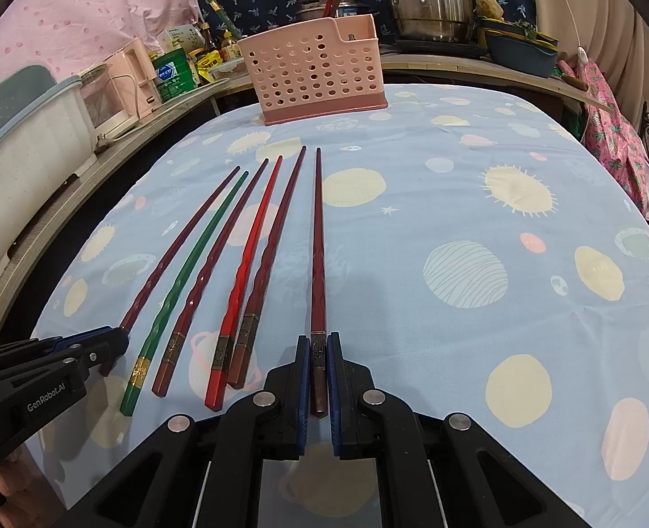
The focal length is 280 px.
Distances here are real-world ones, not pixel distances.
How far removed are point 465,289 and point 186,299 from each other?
0.553 feet

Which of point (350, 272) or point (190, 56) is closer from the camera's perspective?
point (350, 272)

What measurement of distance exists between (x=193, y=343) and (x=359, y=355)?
0.314 feet

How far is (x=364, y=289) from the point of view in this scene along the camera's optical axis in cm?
14.7

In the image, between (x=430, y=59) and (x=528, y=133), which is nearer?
(x=528, y=133)

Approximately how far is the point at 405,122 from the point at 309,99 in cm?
14.4

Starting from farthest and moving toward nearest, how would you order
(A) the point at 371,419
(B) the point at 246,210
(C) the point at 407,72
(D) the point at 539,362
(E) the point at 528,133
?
(C) the point at 407,72 > (E) the point at 528,133 > (B) the point at 246,210 > (D) the point at 539,362 > (A) the point at 371,419

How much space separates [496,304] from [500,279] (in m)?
0.017

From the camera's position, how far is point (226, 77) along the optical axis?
0.709 metres

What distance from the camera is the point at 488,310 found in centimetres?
12.2

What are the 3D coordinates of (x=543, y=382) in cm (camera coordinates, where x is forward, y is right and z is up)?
(8.9, 10.2, -5.3)

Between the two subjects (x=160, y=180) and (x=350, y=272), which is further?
(x=160, y=180)

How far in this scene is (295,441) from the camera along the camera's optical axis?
58 mm

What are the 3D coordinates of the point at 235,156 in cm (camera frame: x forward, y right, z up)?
(31.1, -10.9, 13.3)

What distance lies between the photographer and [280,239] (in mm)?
186

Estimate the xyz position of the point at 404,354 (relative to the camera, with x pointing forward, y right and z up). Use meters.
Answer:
(0.118, 0.037, -0.041)

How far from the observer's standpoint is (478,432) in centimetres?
5.4

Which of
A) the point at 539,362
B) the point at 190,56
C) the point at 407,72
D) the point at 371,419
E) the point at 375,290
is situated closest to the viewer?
the point at 371,419

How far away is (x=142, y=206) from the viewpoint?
11.48 inches

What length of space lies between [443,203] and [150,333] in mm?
220

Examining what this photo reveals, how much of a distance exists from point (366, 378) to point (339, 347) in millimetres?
22

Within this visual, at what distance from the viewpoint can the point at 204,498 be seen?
35 mm

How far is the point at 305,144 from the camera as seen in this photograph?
285 mm
